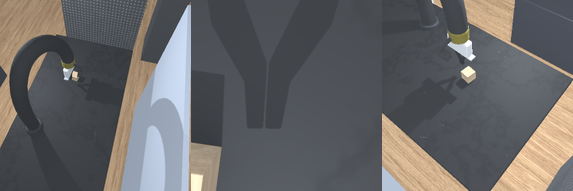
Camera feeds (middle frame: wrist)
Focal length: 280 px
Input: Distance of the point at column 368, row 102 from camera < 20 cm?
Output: yes
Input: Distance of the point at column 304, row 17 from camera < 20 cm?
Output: yes
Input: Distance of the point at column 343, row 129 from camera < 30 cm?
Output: yes
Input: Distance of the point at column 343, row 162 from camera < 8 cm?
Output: no
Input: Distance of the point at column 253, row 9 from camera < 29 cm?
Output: yes
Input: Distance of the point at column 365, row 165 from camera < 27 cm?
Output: yes
